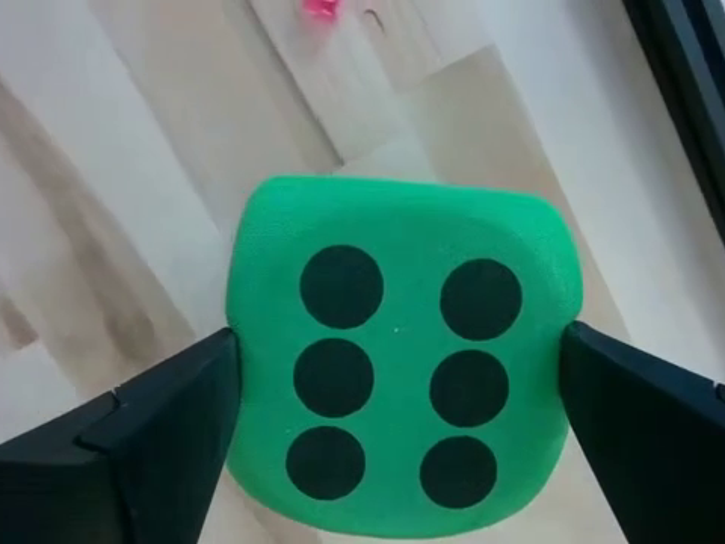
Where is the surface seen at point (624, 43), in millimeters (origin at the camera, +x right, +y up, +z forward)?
(104, 91, 194)

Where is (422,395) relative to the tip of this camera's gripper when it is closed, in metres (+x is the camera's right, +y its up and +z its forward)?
(0.002, -0.008, -0.005)

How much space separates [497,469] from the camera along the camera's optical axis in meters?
0.11

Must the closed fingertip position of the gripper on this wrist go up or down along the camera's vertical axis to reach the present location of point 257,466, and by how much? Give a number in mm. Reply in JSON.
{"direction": "down", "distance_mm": 24}

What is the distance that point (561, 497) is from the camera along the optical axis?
22.1cm

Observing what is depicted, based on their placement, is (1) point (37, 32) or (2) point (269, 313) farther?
(1) point (37, 32)

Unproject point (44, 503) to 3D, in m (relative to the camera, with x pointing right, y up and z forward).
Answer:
(-0.031, -0.023, 0.048)

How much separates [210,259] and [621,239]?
0.559 feet

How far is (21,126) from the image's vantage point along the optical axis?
0.19m

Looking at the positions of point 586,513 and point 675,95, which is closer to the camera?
point 675,95

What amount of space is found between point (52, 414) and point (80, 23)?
0.520 ft

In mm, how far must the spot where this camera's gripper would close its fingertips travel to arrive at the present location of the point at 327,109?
120

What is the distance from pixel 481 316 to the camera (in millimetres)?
102

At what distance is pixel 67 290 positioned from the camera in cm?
20.0

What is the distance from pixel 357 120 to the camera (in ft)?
0.64

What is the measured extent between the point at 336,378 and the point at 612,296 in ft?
0.50

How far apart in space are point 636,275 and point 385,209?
0.509 ft

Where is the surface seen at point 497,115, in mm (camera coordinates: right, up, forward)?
(54, 62, 196)

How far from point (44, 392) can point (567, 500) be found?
23.3 cm

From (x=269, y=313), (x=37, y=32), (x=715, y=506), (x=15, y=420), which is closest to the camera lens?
(x=715, y=506)

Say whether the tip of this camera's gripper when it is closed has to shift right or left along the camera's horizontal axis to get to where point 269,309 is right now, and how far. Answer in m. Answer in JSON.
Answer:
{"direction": "left", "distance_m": 0.030}

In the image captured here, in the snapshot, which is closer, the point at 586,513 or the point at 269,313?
the point at 269,313

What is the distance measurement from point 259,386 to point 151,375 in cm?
2.8

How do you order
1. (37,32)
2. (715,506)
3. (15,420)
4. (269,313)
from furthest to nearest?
(15,420) > (37,32) > (269,313) > (715,506)

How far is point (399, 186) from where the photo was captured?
103 mm

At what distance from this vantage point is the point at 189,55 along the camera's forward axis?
189mm

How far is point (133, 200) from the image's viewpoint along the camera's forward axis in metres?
0.20
